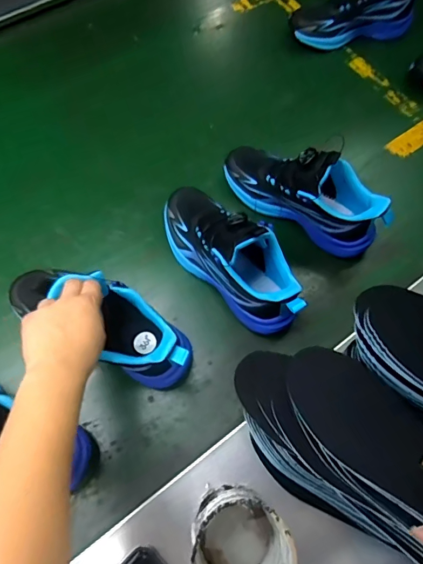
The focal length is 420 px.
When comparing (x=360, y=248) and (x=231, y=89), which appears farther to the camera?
(x=231, y=89)

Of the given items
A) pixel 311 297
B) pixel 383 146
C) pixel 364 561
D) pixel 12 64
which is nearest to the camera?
pixel 364 561

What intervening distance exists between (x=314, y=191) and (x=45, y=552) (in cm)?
43.4

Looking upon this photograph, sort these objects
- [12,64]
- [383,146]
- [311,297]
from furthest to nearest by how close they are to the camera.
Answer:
[12,64] > [383,146] > [311,297]

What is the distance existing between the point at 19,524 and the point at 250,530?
0.262m

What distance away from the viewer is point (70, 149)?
2.172 ft

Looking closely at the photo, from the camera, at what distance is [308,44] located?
735 mm

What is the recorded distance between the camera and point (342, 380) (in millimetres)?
375

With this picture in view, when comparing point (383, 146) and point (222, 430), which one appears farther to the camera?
point (383, 146)

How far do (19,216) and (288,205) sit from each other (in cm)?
39.2

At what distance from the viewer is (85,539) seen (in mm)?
452

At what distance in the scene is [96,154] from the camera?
2.150ft

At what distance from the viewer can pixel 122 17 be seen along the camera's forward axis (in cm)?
81.0

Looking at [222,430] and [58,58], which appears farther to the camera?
[58,58]

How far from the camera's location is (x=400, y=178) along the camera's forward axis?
663mm

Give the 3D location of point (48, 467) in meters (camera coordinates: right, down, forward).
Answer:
(-0.106, 0.120, 0.279)

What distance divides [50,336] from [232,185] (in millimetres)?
359

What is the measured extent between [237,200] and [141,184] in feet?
0.483

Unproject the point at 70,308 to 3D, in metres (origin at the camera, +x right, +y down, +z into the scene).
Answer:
(-0.129, 0.024, 0.386)

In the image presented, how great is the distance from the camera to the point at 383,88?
740mm

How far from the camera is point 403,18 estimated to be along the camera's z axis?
0.803 meters

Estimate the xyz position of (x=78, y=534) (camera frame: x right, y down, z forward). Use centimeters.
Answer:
(-14.0, 26.6, 45.5)

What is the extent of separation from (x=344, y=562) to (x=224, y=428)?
189mm
